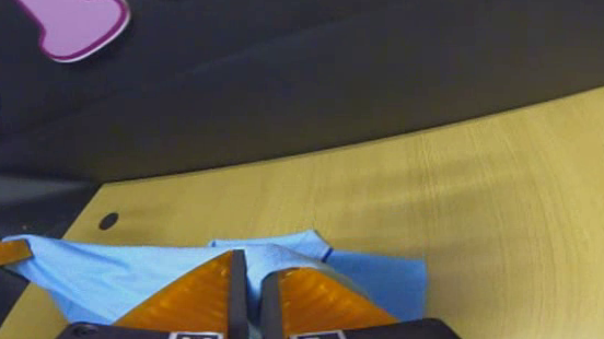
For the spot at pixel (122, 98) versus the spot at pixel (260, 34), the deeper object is the spot at pixel (122, 98).
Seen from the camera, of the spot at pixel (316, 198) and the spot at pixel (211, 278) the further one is the spot at pixel (316, 198).
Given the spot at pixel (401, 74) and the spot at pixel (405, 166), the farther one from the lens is the spot at pixel (405, 166).
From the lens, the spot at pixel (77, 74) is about 0.311 metres away.
